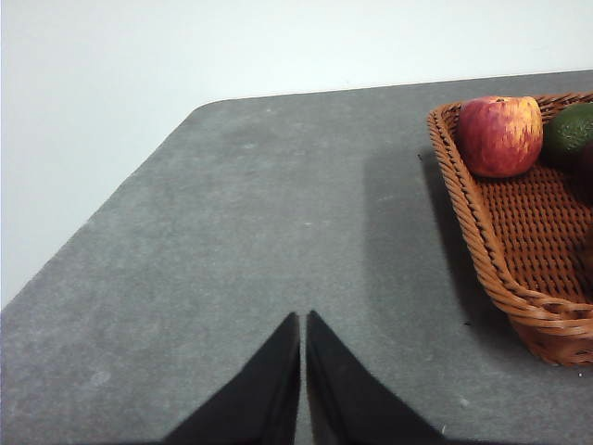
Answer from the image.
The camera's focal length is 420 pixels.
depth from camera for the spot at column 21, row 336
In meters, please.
0.297 m
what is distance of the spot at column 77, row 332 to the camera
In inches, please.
11.6 in
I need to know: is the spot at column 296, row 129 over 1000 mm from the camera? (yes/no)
No
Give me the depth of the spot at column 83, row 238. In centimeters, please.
39.6 cm
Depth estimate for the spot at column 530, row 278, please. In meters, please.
0.273 m
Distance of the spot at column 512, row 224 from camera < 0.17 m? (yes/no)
No
